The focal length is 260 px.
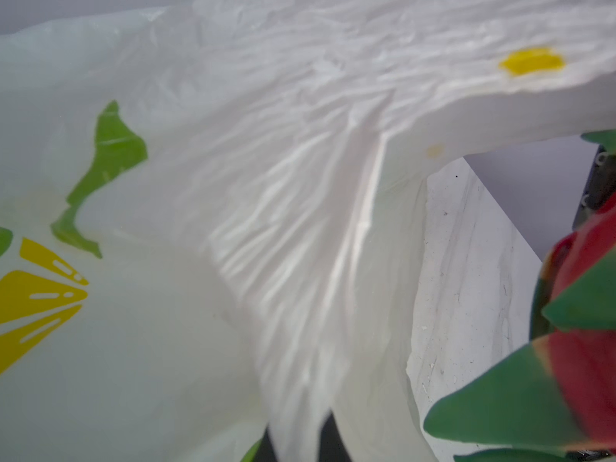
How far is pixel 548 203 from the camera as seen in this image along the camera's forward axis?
1.948 feet

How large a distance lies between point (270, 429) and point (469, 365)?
0.440 meters

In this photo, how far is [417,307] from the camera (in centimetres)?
40.3

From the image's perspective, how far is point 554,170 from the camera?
571 millimetres

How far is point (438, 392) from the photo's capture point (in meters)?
0.358

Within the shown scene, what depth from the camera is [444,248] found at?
0.481 metres

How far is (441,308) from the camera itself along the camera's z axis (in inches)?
16.56

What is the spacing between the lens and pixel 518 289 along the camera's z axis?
515 mm

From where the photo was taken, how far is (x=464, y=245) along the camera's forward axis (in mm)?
508

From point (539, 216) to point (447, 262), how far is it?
335 mm

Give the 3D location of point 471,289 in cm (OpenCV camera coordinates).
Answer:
(28.9, 9.6, 46.5)

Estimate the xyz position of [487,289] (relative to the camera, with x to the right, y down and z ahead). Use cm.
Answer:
(32.7, 10.0, 48.0)

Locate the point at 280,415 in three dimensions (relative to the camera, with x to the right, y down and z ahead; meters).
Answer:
(-0.007, 0.045, 0.068)

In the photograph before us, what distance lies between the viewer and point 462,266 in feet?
1.577
